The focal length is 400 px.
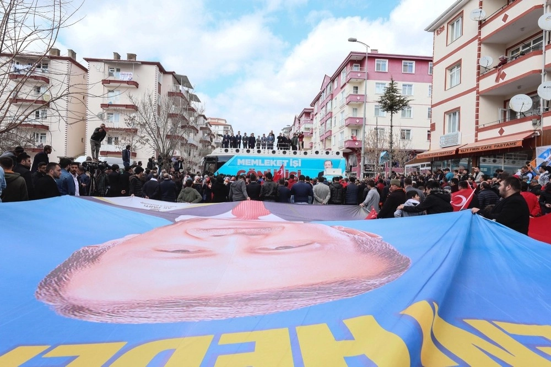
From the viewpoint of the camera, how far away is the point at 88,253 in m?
4.02

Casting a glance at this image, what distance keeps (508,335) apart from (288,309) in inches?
58.3

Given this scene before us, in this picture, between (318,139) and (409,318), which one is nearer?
(409,318)

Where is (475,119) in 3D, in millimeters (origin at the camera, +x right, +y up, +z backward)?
(12320, 3926, -24531)

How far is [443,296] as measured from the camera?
9.21ft

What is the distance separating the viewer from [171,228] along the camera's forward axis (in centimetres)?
523

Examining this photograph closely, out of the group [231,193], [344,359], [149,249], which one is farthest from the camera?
[231,193]

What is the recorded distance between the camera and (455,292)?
3029 millimetres

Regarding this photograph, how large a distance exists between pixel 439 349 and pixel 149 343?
1761 millimetres

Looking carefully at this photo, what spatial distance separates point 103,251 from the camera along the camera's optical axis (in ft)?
13.6

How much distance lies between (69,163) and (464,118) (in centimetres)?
2391

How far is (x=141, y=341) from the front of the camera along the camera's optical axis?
7.95ft

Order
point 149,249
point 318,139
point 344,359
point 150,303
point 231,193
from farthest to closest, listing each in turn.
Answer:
point 318,139, point 231,193, point 149,249, point 150,303, point 344,359

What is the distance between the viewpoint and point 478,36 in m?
24.6

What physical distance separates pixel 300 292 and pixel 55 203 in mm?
4006

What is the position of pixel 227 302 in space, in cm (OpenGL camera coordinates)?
(-36, -88, -296)

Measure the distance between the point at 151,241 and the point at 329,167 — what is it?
19.2m

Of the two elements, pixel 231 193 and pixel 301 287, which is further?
pixel 231 193

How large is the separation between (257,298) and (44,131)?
52.9m

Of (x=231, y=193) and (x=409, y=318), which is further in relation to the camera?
(x=231, y=193)

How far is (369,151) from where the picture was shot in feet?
152

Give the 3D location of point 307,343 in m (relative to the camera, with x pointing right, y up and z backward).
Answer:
(0.19, -0.95, -2.37)

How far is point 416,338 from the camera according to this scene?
91.0 inches
